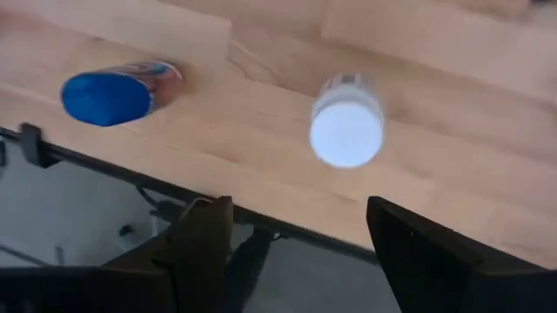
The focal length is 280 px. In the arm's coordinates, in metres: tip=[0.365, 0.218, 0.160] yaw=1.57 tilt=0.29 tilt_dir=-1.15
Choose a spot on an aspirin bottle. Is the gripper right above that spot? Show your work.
Aspirin bottle: pixel (347, 133)
Where the gripper would land: (325, 134)
Error right in the image ≈ 0.013 m
Error up in the image ≈ 0.001 m
Image right, in the arm's axes = (cos(yaw), sin(yaw)) = (cos(1.57), sin(1.57)) = (0.001, 1.000)
Image up, in the arm's axes = (-sin(yaw), cos(yaw)) = (-1.000, 0.001)
Move = error right * image right + error up * image up = 0.013 * (0.001, 1.000) + 0.001 * (-1.000, 0.001) = (-0.001, 0.013) m
Target = tip + move = (0.365, 0.218) + (-0.001, 0.013) = (0.364, 0.231) m
Length of the move = sqrt((-0.001)^2 + 0.013^2) = 0.013 m
Lined up (within 0.02 m)? 0.013 < 0.02, so yes
